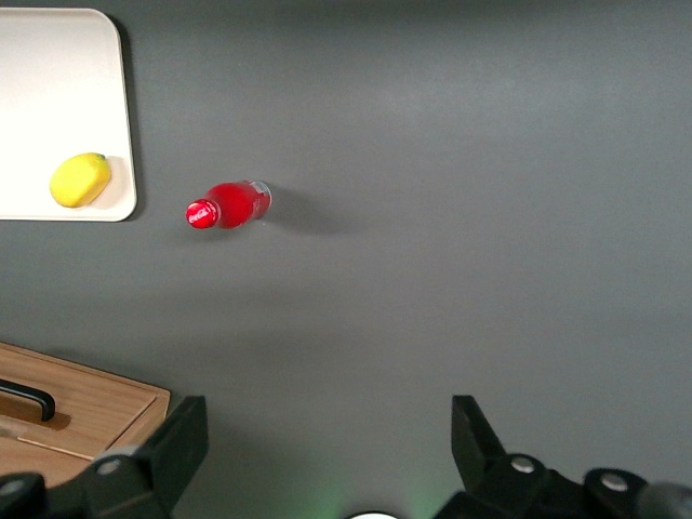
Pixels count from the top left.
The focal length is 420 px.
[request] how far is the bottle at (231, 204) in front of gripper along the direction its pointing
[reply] 11.5 inches from the fingertips.
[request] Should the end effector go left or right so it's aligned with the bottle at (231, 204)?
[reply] Looks like left.
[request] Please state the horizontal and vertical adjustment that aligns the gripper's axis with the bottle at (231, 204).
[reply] It's 4.6 inches left and 2.9 inches up in the gripper's frame.
